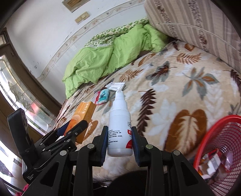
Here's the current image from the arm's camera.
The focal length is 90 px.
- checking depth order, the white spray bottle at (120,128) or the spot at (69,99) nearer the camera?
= white spray bottle at (120,128)
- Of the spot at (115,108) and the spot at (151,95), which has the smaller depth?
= spot at (115,108)
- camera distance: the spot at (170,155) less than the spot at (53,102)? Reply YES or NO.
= YES
